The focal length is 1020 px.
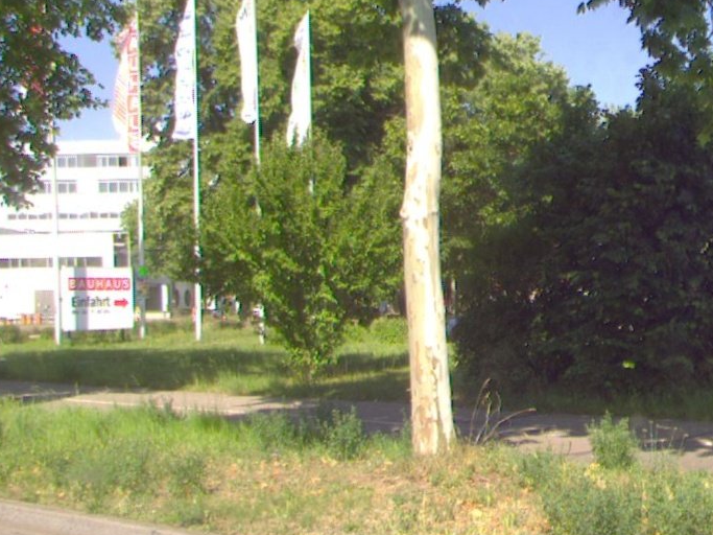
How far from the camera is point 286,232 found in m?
20.4

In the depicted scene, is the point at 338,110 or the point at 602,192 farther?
the point at 338,110

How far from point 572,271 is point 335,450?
19.7 feet

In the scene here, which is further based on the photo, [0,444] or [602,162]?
[602,162]

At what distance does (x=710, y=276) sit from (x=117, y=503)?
895 centimetres

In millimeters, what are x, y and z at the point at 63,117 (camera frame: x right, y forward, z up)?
(-4361, 17600, 2203)

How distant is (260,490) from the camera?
843 cm

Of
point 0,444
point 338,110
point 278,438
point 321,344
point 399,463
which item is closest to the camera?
point 399,463

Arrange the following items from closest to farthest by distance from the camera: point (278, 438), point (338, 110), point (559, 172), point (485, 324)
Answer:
point (278, 438), point (559, 172), point (485, 324), point (338, 110)

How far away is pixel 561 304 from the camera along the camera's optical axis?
52.7 feet

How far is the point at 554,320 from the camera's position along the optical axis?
16.1 meters

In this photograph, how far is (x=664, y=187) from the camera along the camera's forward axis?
13.3m

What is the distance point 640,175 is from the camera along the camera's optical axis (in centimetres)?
1394

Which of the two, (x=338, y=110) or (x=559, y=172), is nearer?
(x=559, y=172)

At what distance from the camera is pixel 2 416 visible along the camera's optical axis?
588 inches

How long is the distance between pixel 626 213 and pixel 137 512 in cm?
814

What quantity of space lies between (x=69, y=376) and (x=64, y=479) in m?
15.6

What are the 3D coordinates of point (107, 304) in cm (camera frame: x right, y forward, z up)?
(-801, 3724, -126)

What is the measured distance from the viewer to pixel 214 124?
207ft

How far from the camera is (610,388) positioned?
1474 centimetres

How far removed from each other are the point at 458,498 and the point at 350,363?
17.4m

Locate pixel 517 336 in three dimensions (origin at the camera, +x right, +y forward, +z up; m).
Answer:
(2.56, 16.27, -1.05)

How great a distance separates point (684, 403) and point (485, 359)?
371cm
